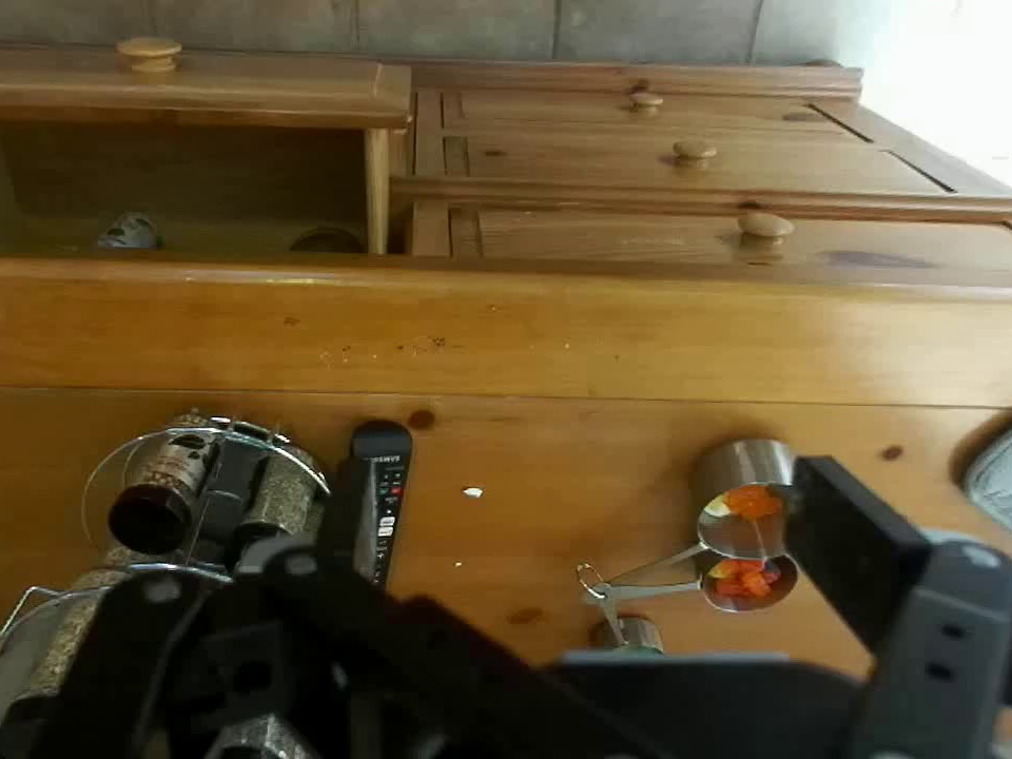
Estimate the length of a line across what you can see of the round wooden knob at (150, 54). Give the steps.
True size ≈ 3.6 cm
Edge pixels: (122, 54), (174, 54)
Apparent size = 174 - 122 = 52 px
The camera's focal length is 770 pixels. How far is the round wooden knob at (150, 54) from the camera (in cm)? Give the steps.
Depth = focal length * true size / apparent size = 770 * 3.6 / 52 = 53.3 cm
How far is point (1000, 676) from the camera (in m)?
0.09
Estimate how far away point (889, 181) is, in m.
0.82
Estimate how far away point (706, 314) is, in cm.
49.7
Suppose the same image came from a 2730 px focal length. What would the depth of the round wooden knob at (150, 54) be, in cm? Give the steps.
Depth = focal length * true size / apparent size = 2730 * 3.6 / 52 = 189.0 cm
